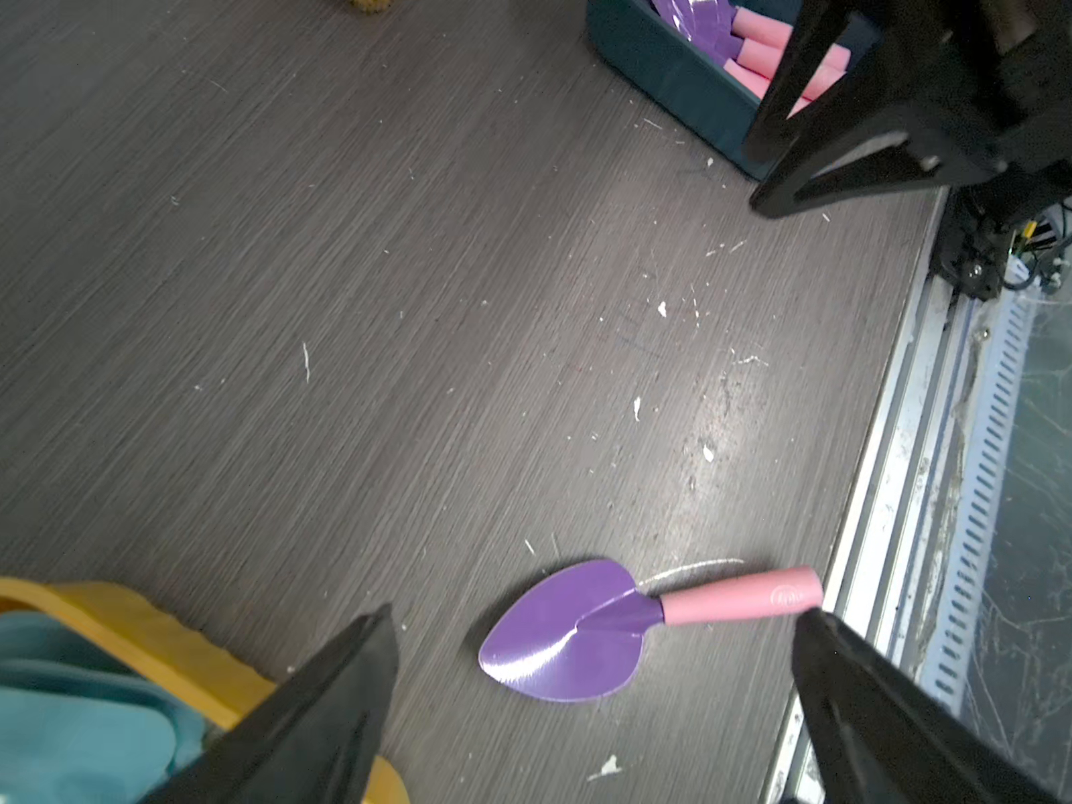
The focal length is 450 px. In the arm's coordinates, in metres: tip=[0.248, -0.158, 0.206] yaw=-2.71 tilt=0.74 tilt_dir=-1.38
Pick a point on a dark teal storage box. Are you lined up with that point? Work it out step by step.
Dark teal storage box: at (644, 48)
Where the gripper would land if lowered straight down: (520, 554)
Offset right in the picture ≈ 0.078 m
Offset up in the picture ≈ 0.339 m
Picture right, in the arm's axes = (cos(yaw), sin(yaw)) = (cos(-2.71), sin(-2.71)) = (-0.908, -0.418)
Picture up, in the arm's axes = (-sin(yaw), cos(yaw)) = (0.418, -0.908)
Move = offset right * picture right + offset up * picture up = 0.078 * (-0.908, -0.418) + 0.339 * (0.418, -0.908) = (0.071, -0.340) m
New position = tip + move = (0.248, -0.158) + (0.071, -0.340) = (0.319, -0.498) m
Distance to move = sqrt(0.071^2 + (-0.340)^2) = 0.347 m
Lined up (within 0.02 m)? 0.347 >= 0.02, so no
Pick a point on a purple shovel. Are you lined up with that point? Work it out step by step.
Purple shovel: at (563, 646)
Where the gripper would land if lowered straight down: (520, 554)
Offset right in the picture ≈ 0.025 m
Offset up in the picture ≈ -0.046 m
Picture right, in the arm's axes = (cos(yaw), sin(yaw)) = (cos(-2.71), sin(-2.71)) = (-0.908, -0.418)
Picture up, in the arm's axes = (-sin(yaw), cos(yaw)) = (0.418, -0.908)
Move = offset right * picture right + offset up * picture up = 0.025 * (-0.908, -0.418) + (-0.046) * (0.418, -0.908) = (-0.042, 0.031) m
New position = tip + move = (0.248, -0.158) + (-0.042, 0.031) = (0.206, -0.127) m
Distance to move = sqrt((-0.042)^2 + 0.031^2) = 0.052 m
Lined up (within 0.02 m)? 0.052 >= 0.02, so no
